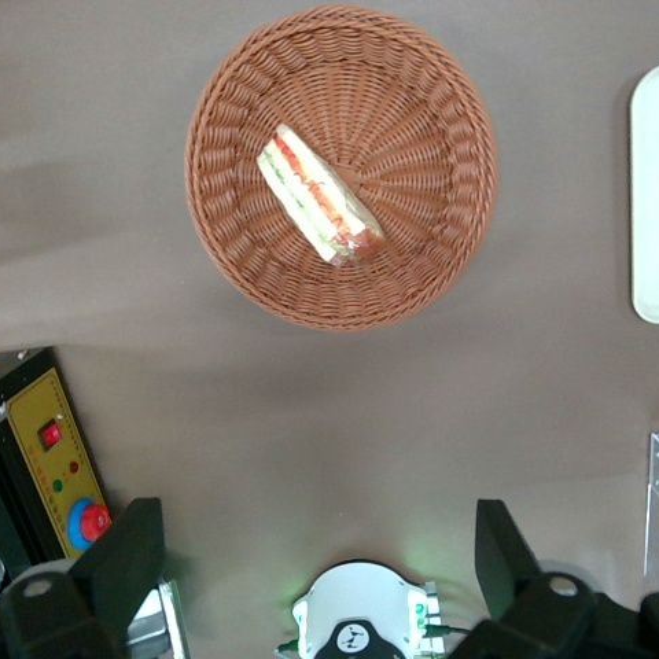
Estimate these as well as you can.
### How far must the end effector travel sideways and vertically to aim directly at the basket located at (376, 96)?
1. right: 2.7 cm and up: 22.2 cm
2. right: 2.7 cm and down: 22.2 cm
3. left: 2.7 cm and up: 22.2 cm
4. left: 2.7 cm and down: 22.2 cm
1

